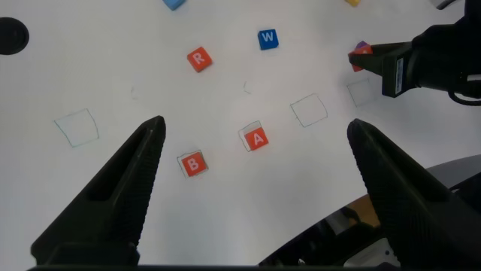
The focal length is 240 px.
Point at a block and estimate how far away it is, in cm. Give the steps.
Pixel: (199, 59)
Edge pixels: (194, 50), (205, 67)
Apparent span = √((205 − 194)² + (67 − 50)²) = 20 px
Actual span ≈ 3.3 cm
Distance from the camera = focal length × actual span / apparent span = 240 × 3.3 / 20 = 39.6 cm
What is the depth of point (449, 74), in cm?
24.3
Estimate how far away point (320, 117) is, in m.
0.445
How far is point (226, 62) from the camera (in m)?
0.421
